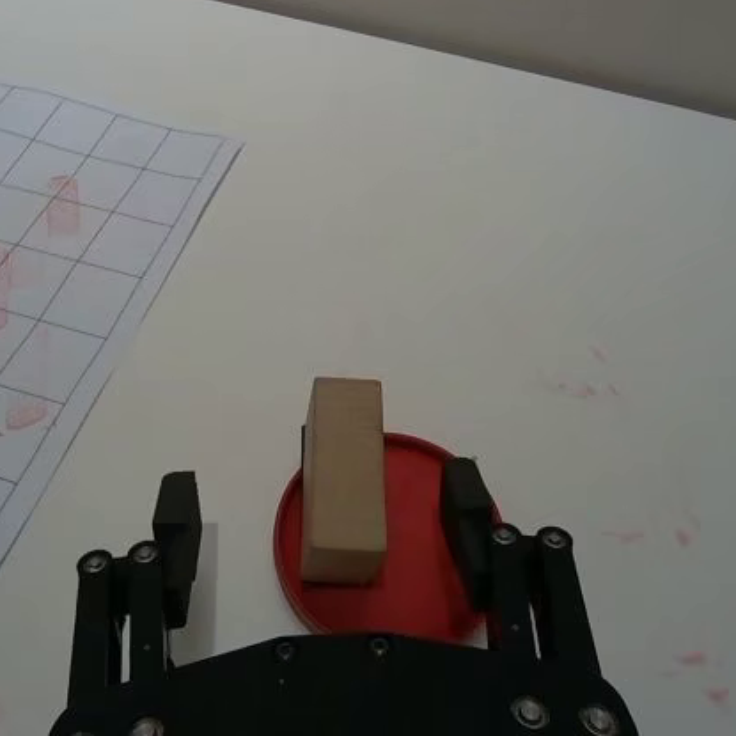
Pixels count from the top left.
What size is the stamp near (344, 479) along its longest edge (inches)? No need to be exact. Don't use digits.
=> two inches
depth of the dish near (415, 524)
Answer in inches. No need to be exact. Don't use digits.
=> eight inches
